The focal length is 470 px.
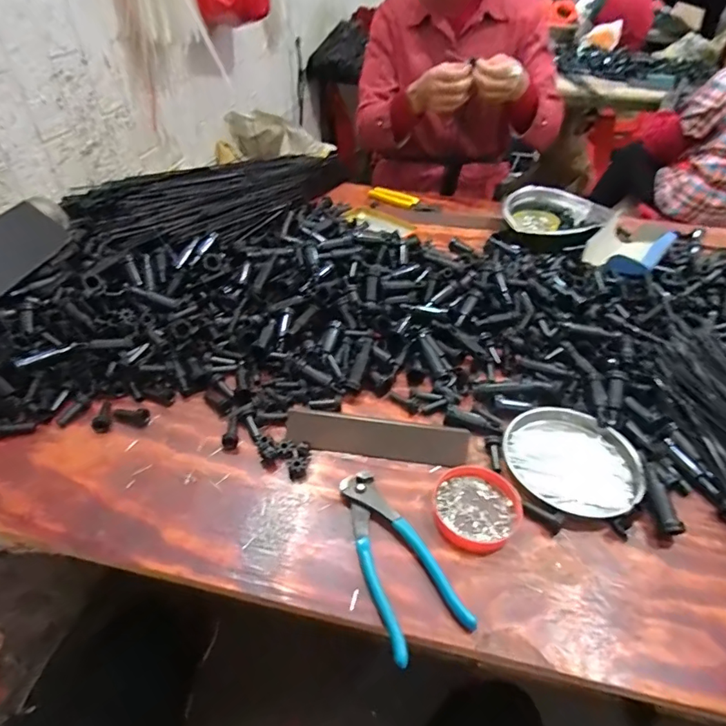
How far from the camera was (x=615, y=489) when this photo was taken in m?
0.47

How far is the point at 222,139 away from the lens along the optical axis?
137.2 cm

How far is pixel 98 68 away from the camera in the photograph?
0.86m

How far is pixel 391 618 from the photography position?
1.193 feet

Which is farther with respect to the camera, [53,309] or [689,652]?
[53,309]

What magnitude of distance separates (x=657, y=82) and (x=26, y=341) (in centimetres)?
276.7

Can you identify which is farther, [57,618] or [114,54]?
[57,618]

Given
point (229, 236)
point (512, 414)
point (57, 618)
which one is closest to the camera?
point (512, 414)

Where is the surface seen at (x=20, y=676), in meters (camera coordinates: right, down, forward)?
(-0.655, 0.599, 0.892)

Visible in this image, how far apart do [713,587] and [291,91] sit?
6.581ft

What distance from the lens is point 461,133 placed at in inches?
47.31

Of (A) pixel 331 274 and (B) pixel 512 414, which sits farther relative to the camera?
(A) pixel 331 274

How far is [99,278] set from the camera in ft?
2.17

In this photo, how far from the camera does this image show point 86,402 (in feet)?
1.72

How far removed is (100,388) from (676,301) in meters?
0.77

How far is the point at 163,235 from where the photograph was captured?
28.98 inches

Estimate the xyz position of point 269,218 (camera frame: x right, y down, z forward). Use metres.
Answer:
(-0.174, -0.269, 0.871)

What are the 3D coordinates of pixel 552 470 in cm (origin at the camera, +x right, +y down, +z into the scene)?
(20.0, 11.4, 49.1)

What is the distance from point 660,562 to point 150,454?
50.1 cm

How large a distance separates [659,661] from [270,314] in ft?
1.74

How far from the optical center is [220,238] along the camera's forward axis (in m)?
0.73

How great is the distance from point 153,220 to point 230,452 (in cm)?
46.6

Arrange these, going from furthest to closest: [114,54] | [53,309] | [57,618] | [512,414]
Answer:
[57,618]
[114,54]
[53,309]
[512,414]
